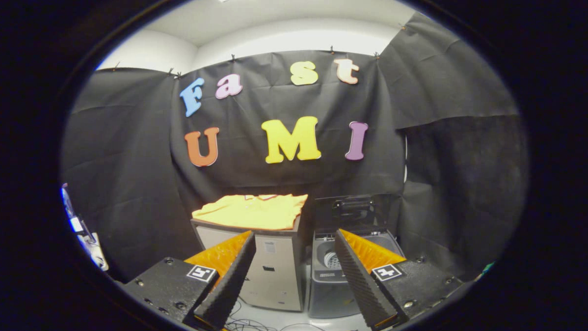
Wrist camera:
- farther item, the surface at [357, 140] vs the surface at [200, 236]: the surface at [357, 140]
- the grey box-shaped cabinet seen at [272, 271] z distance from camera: 17 in
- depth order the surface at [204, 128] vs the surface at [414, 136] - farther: the surface at [204, 128]
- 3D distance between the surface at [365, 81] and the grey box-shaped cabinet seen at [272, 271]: 56 in
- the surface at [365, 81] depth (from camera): 37 in
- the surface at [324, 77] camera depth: 38 in
